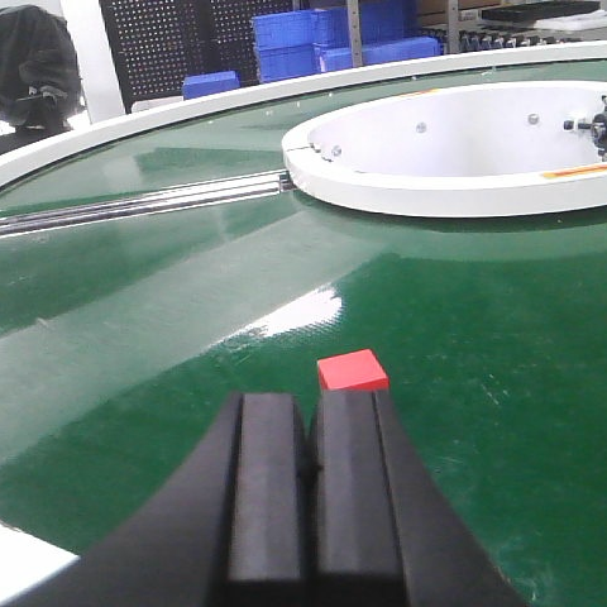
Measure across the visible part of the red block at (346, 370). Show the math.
Real size ≈ 3.8 cm
Edges: (319, 373), (382, 368)
Size in the image = sqrt((382 - 319)^2 + (373 - 368)^2) = 63 px
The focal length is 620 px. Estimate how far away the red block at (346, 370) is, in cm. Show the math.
Distance = focal length * real size / size in the image = 620 * 3.8 / 63 = 37.4 cm
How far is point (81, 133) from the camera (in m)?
1.319
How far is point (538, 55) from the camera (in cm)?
161.8
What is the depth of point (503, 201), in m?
0.638
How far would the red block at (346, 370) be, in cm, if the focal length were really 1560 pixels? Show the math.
Distance = focal length * real size / size in the image = 1560 * 3.8 / 63 = 94.1 cm
